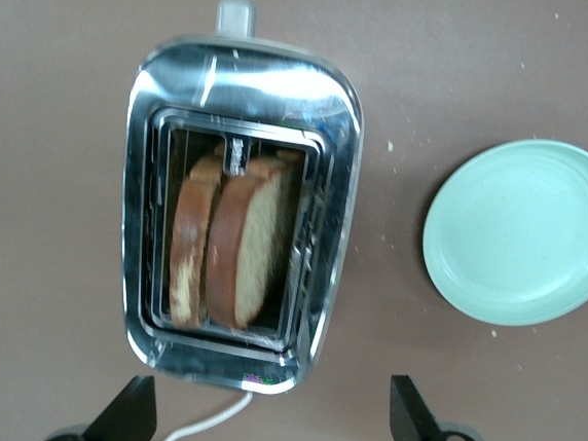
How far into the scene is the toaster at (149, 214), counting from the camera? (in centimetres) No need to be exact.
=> about 27 centimetres
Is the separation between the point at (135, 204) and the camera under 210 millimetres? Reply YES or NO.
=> NO
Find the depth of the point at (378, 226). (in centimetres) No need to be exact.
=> about 44 centimetres
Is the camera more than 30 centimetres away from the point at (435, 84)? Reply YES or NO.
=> YES
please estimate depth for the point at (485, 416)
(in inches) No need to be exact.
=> about 19 inches
